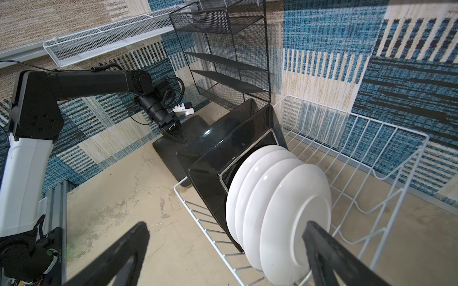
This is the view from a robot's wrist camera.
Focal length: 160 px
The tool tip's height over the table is 307 mm.
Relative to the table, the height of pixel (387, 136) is 84 mm.
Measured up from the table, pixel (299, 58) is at 225 mm.
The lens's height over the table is 406 mm.
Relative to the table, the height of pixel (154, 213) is 0 mm.
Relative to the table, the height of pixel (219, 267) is 0 mm.
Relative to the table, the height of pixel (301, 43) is 260 mm.
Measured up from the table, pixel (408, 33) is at 287 mm.
